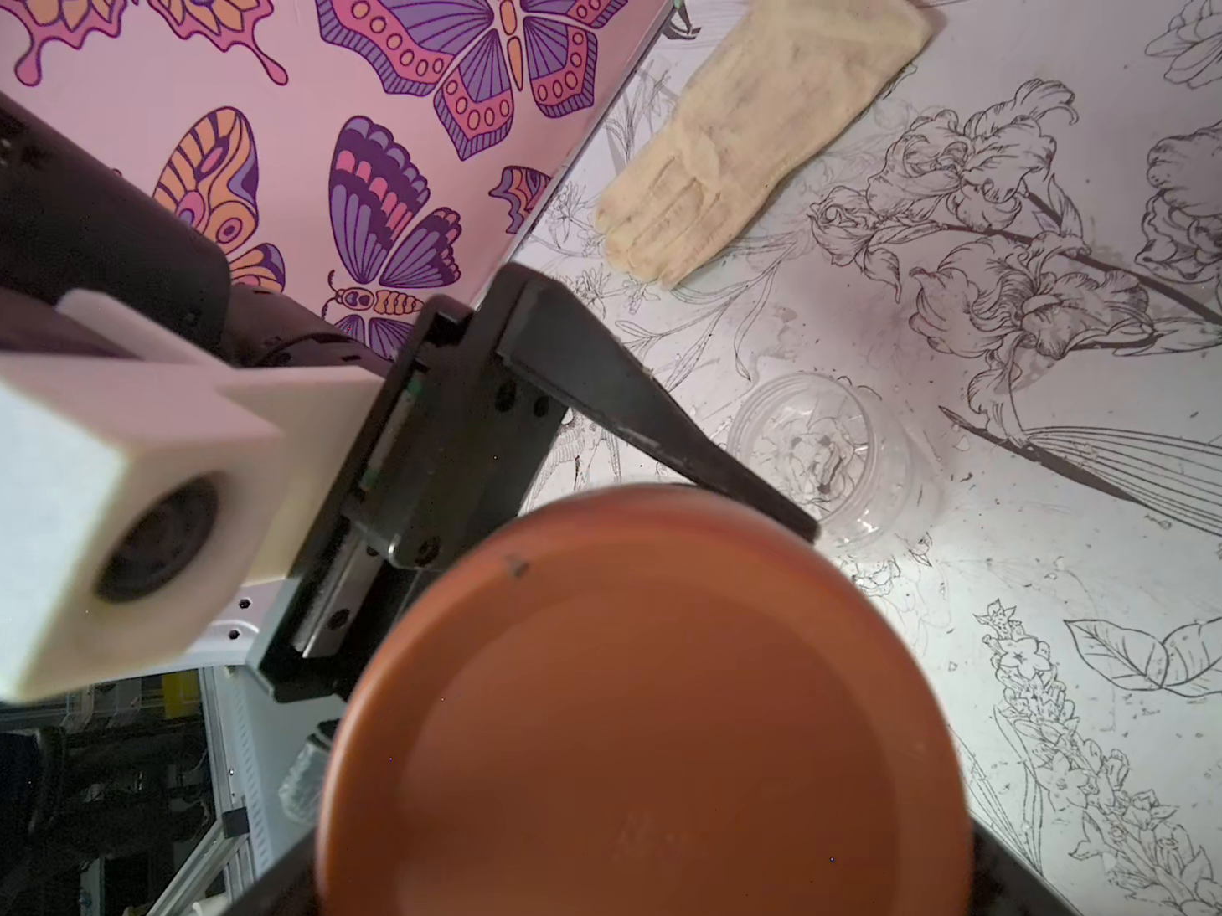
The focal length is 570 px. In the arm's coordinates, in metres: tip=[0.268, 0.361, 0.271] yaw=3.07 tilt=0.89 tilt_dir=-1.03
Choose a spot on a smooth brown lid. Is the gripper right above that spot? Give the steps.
Smooth brown lid: at (730, 863)
Where the gripper would land: (644, 814)
Offset right in the picture ≈ 0.025 m
Offset up in the picture ≈ 0.003 m
Picture right, in the arm's axes = (cos(yaw), sin(yaw)) = (cos(3.07), sin(3.07)) = (-0.997, 0.072)
Picture up, in the arm's axes = (-sin(yaw), cos(yaw)) = (-0.072, -0.997)
Move = offset right · picture right + offset up · picture up = 0.025 · (-0.997, 0.072) + 0.003 · (-0.072, -0.997) = (-0.025, -0.001) m
Target = tip + move = (0.268, 0.361) + (-0.025, -0.001) = (0.243, 0.360) m
Length of the move = √((-0.025)² + (-0.001)²) = 0.025 m
Lined up (within 0.02 m)? 0.025 ≥ 0.02, so no
